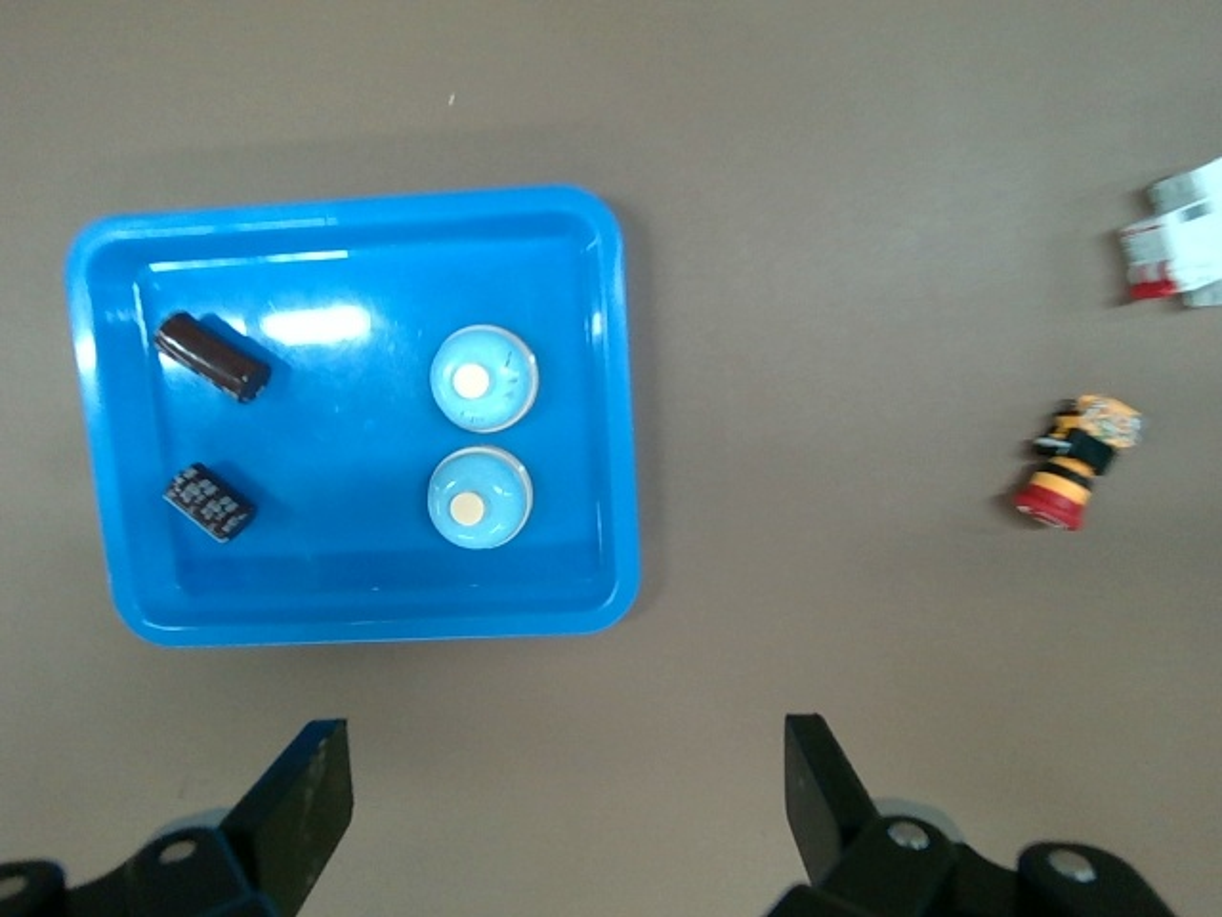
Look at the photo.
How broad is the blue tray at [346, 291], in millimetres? ~325 mm.
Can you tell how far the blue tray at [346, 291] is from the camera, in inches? ~17.9 in.
